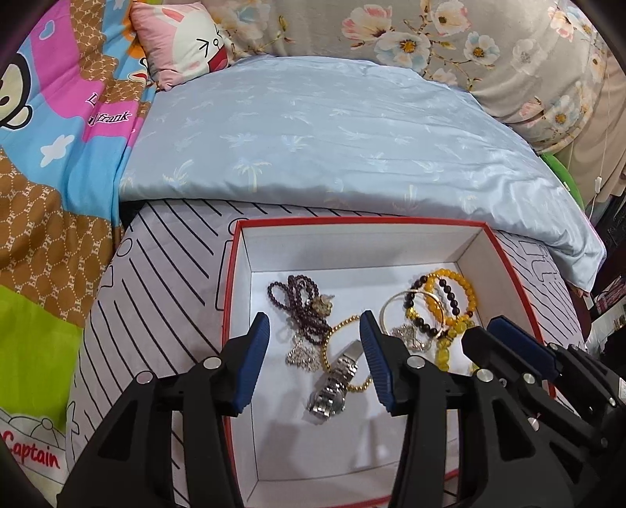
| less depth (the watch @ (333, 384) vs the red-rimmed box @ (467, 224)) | the watch |
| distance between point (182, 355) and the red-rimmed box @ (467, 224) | 273mm |
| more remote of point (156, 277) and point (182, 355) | point (156, 277) |
